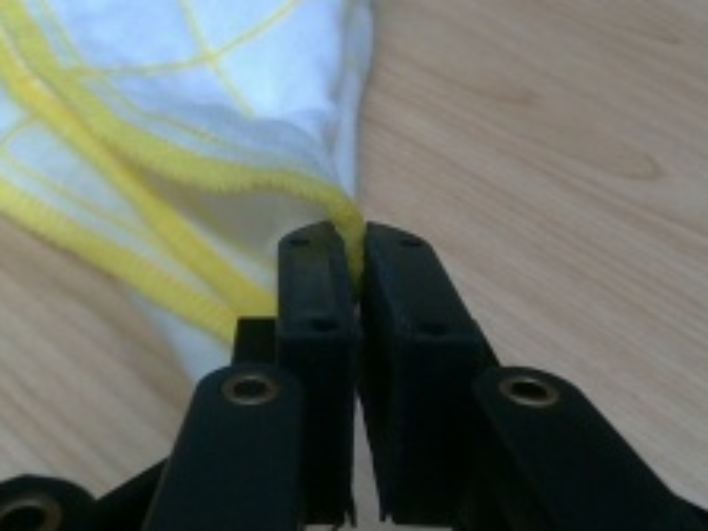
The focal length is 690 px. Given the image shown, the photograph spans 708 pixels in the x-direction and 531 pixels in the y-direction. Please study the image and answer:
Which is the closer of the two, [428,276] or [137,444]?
[428,276]

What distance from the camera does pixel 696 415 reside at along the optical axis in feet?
0.552

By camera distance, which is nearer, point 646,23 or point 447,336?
point 447,336

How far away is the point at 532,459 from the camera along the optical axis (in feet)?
0.213

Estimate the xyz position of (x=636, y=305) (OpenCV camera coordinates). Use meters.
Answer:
(0.071, 0.010, 0.182)

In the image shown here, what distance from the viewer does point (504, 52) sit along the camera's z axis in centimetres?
22.9

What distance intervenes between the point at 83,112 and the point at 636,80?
173mm

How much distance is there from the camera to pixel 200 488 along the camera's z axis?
58 millimetres

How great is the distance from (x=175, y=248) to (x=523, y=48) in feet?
0.457

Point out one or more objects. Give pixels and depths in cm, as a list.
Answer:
- cloth [118, 48]: 17.4 cm

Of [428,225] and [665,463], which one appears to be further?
[428,225]

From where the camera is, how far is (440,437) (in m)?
0.082

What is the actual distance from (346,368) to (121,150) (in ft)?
0.330

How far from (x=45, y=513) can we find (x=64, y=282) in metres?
0.112

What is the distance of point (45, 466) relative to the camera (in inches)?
5.35

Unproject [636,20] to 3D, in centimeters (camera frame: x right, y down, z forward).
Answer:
(9.8, -8.6, 24.9)

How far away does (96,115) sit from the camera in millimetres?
159

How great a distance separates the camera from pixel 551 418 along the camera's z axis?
0.233 feet
